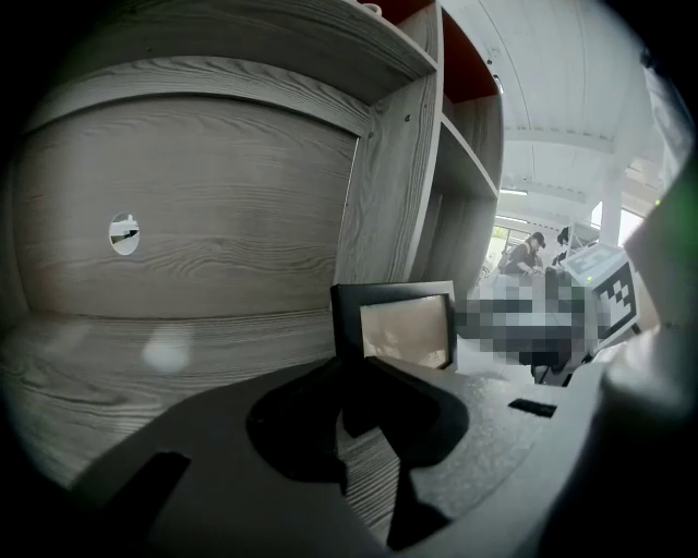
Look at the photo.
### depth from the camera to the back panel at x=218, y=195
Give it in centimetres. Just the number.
14.9

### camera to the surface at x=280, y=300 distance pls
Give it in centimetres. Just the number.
23.3

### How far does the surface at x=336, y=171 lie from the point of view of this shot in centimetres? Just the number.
20.9

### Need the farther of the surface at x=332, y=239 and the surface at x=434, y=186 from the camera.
surface at x=434, y=186

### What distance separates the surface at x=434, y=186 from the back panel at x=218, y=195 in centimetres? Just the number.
38.4

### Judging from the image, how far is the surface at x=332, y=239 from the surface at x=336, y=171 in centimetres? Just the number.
9.9

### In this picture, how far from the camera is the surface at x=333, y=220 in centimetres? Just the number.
23.4

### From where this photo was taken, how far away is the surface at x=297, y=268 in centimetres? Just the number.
23.2

